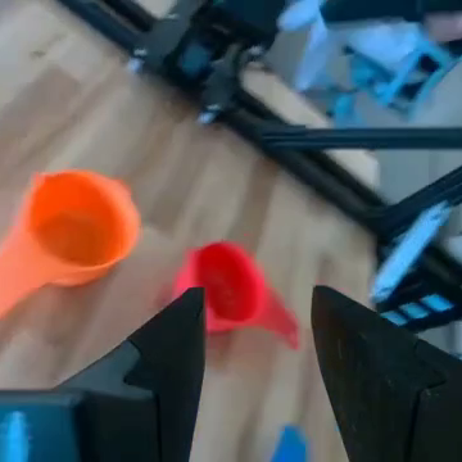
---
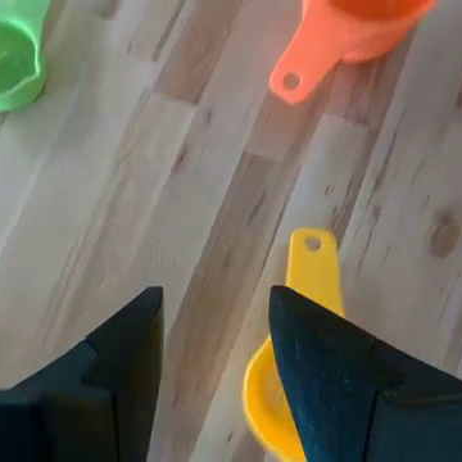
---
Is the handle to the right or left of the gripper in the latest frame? right
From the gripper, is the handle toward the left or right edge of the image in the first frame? left
